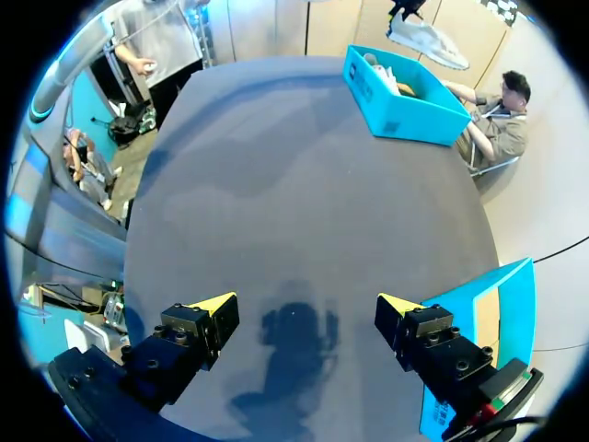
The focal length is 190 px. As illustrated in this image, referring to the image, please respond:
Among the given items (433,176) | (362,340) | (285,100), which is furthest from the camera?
(285,100)

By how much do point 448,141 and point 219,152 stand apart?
0.659 metres

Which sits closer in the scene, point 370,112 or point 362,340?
point 362,340

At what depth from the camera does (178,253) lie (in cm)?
32.1

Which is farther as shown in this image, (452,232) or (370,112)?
(370,112)

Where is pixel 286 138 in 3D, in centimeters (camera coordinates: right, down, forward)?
(-4.9, -20.8, 42.6)

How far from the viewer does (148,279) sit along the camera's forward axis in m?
0.296

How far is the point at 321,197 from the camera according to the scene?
1.236 feet

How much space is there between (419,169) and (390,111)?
163mm

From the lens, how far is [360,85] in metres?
0.447

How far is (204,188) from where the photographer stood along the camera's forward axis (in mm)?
372

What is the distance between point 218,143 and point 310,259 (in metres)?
0.358

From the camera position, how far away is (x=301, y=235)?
349mm

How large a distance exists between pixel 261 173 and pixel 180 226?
20.6cm

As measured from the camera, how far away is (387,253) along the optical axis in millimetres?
345

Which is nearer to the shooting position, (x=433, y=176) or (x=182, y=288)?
(x=182, y=288)

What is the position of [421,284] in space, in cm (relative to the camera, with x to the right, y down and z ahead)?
(22.6, 11.6, 32.6)

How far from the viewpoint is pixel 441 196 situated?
40.0cm

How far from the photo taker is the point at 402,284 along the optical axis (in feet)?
1.068

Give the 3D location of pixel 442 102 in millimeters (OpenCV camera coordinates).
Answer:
(449, -412, 430)

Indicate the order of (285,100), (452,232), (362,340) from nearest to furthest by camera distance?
(362,340) → (452,232) → (285,100)

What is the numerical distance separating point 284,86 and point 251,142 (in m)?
0.284

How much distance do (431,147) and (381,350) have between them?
544 mm
